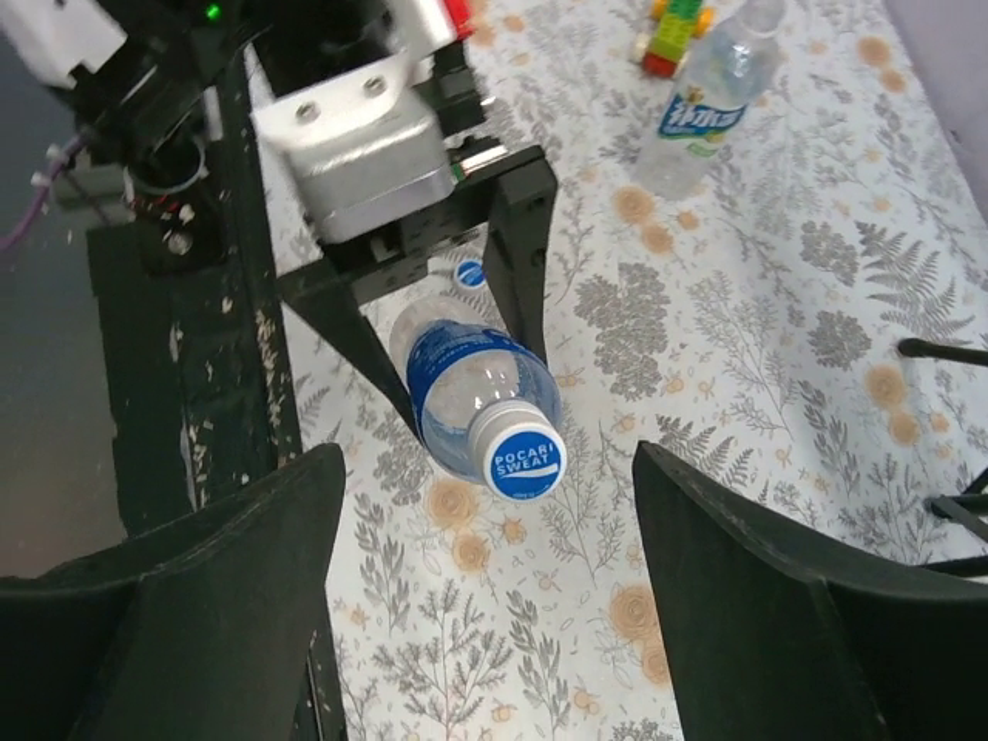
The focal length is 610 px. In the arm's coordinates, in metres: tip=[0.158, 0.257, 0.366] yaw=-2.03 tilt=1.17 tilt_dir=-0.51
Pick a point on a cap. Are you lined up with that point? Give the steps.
Cap: pixel (525, 459)
Going straight down, the gripper lands at: (470, 486)
Error right in the image ≈ 0.017 m
Error up in the image ≈ 0.008 m
Image right, in the arm's axes = (cos(yaw), sin(yaw)) = (cos(-2.03), sin(-2.03)) = (-0.443, -0.896)
Image up, in the arm's axes = (-sin(yaw), cos(yaw)) = (0.896, -0.443)
Move = error right · image right + error up · image up = 0.017 · (-0.443, -0.896) + 0.008 · (0.896, -0.443) = (0.000, -0.019) m
Goal = tip + move = (0.158, 0.257) + (0.000, -0.019) = (0.158, 0.238) m
Distance to move = √(0.000² + (-0.019)²) = 0.019 m
Lined up (within 0.02 m)? 0.019 < 0.02, so yes
